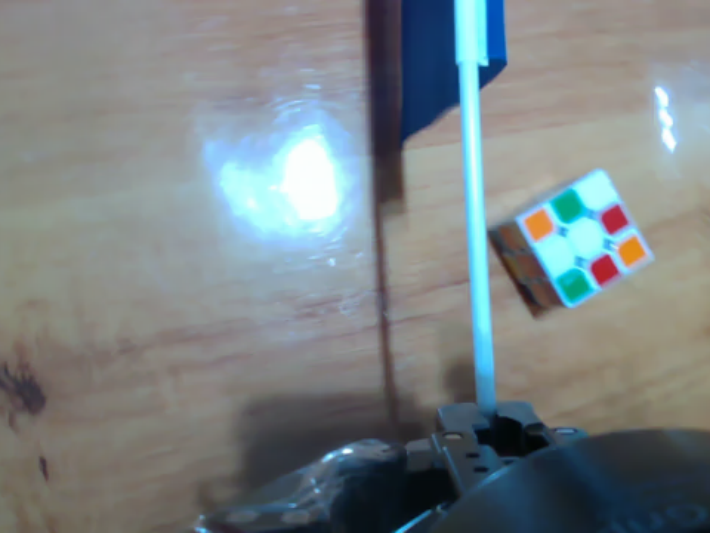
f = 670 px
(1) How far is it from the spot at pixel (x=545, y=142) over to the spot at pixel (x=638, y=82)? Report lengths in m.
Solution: 0.069 m
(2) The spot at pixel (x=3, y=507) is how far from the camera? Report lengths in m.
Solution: 0.368 m
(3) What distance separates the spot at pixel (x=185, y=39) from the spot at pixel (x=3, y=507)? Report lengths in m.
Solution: 0.274 m
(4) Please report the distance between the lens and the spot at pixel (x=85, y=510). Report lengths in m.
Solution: 0.373 m
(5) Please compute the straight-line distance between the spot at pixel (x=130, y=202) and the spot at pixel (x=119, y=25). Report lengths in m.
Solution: 0.095 m
